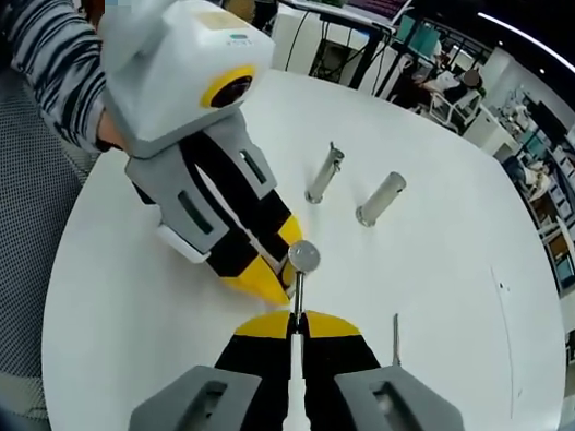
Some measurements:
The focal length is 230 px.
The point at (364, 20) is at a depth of 35.7 centimeters.
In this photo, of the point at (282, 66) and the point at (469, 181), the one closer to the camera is the point at (469, 181).
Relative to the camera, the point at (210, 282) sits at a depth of 16.5 centimeters.
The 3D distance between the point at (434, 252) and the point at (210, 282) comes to 25.6 centimeters.
